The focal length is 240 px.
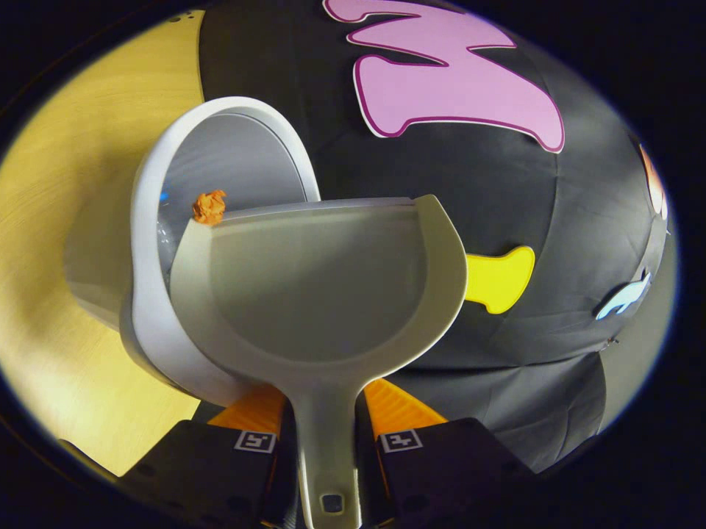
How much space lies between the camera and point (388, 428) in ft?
0.26

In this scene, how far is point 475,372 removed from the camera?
91.2cm

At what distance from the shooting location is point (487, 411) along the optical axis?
866 mm

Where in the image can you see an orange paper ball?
(209, 206)

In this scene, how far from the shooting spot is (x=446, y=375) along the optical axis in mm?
879

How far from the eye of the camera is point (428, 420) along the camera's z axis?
0.08 meters

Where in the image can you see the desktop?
(52, 220)

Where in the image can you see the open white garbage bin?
[221, 158]

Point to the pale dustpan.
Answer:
(317, 294)

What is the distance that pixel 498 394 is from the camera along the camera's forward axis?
91.0cm

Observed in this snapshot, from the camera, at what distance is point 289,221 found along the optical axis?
0.609 feet

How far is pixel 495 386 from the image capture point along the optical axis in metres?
0.92
